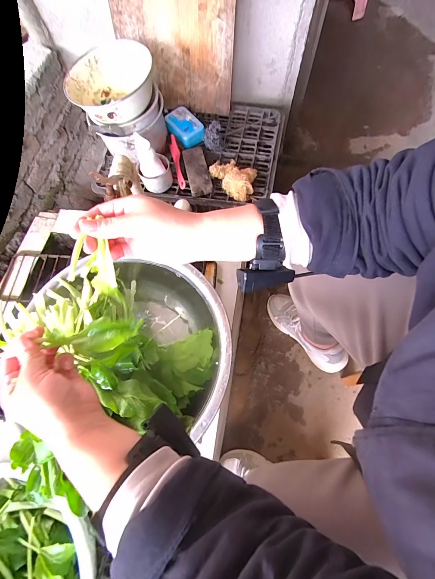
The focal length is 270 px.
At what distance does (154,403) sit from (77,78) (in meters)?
0.728

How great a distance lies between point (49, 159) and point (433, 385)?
3.538 feet

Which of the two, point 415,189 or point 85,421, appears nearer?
point 415,189

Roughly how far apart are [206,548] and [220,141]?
79.7 cm

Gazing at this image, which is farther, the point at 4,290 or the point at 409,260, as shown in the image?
the point at 4,290

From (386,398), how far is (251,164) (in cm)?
70.7

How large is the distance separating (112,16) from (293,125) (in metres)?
0.719

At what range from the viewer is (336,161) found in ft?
3.642

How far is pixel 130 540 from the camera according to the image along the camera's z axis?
18.7 cm

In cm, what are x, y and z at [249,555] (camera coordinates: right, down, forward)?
(2.2, 18.4, 18.5)

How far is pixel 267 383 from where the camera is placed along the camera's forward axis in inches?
30.81

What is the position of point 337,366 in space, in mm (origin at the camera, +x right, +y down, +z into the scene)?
(323, 207, 723)

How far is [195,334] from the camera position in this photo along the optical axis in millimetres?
522

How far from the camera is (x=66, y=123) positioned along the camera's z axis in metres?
0.886

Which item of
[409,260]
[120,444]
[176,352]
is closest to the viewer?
[120,444]

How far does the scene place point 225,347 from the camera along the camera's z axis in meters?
0.435

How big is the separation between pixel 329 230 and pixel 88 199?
940 millimetres

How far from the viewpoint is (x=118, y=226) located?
28.0 cm

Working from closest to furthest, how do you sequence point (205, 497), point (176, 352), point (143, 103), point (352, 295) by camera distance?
point (205, 497)
point (352, 295)
point (176, 352)
point (143, 103)

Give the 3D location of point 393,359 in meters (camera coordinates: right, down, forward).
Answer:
(0.136, 0.054, 0.208)

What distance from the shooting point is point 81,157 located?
100.7 cm

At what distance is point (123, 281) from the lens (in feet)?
1.843

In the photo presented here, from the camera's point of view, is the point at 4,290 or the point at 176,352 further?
the point at 4,290
